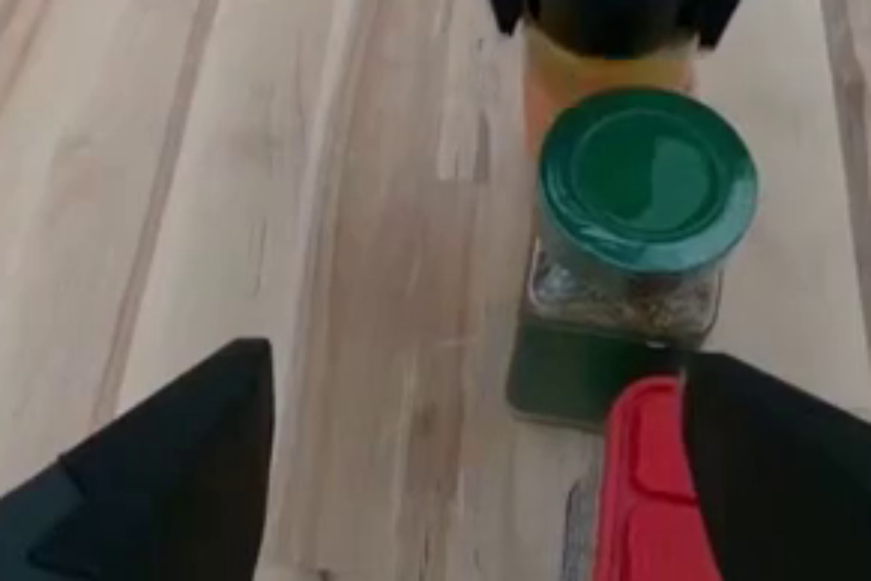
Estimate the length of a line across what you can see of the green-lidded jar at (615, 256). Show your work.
True size: about 3.6 cm
Edges: (537, 245), (718, 271)
Size in the image = sqrt((718 - 537)^2 + (271 - 245)^2) = 183 px
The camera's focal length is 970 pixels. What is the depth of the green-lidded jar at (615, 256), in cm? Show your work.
Depth = focal length * true size / size in the image = 970 * 3.6 / 183 = 19.1 cm
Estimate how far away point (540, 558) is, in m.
0.265
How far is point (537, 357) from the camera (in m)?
0.241
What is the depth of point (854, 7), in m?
0.355
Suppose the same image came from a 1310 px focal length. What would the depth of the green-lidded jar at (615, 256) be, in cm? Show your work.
Depth = focal length * true size / size in the image = 1310 * 3.6 / 183 = 25.8 cm
